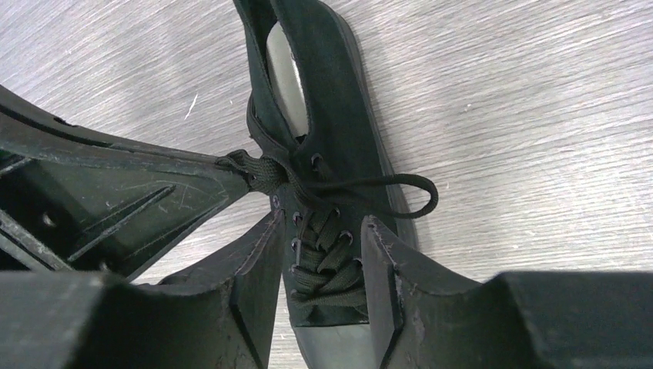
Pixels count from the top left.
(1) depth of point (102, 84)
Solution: 323 mm
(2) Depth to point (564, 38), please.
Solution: 175 mm
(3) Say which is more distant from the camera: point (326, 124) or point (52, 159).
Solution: point (326, 124)
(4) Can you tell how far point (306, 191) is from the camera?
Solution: 170 mm
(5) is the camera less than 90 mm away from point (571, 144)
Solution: no
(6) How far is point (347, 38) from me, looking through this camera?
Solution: 199 mm
